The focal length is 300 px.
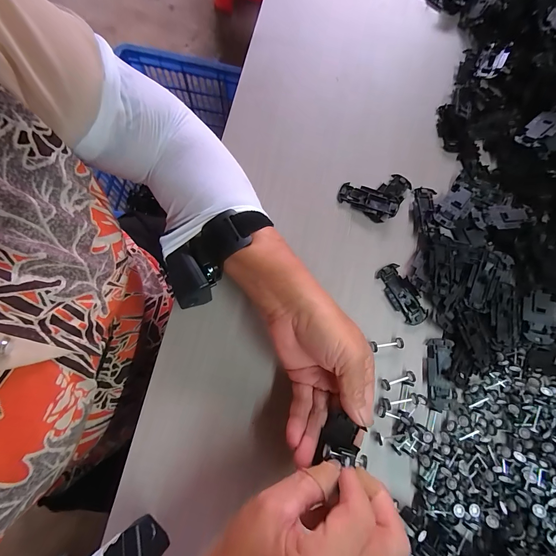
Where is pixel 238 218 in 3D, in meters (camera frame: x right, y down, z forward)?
(-0.033, -0.051, 0.256)

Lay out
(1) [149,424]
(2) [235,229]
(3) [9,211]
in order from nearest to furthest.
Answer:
(3) [9,211] → (2) [235,229] → (1) [149,424]

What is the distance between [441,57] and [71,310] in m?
0.521

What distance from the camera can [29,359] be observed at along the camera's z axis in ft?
0.642

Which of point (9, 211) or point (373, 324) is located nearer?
point (9, 211)

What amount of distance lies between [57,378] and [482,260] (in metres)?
0.391

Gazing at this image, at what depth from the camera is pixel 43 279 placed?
204mm

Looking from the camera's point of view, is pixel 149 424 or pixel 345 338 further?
pixel 149 424

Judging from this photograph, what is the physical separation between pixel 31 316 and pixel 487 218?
0.416 metres

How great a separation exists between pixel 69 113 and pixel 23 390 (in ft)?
0.605

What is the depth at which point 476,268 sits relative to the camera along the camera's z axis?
1.008ft

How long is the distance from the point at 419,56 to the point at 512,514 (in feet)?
1.746

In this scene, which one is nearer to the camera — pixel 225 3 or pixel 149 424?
pixel 149 424

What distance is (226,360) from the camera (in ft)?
0.948

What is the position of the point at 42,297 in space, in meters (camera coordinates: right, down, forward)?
(-0.161, 0.013, 0.205)

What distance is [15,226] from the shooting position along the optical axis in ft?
0.618

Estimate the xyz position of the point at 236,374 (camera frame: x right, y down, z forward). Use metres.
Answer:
(-0.040, 0.092, 0.286)

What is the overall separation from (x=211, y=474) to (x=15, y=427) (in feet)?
0.501

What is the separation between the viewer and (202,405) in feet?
0.921

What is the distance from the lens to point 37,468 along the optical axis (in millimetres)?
209

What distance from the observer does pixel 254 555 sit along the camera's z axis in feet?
0.562

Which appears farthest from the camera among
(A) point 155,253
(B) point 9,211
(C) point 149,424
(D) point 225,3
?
(D) point 225,3

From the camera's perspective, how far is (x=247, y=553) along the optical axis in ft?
0.572
